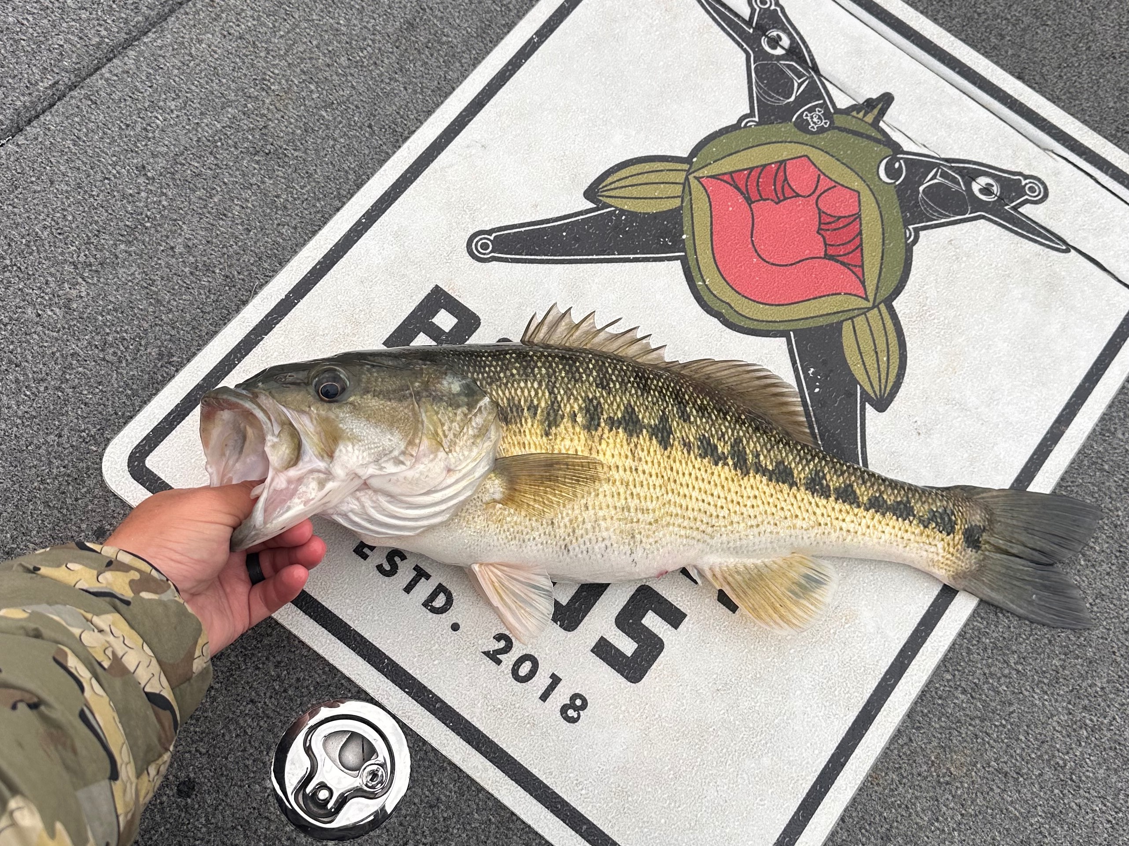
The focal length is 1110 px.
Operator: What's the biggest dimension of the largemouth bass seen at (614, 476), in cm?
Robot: 46.0
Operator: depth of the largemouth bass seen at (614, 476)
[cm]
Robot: 56.7
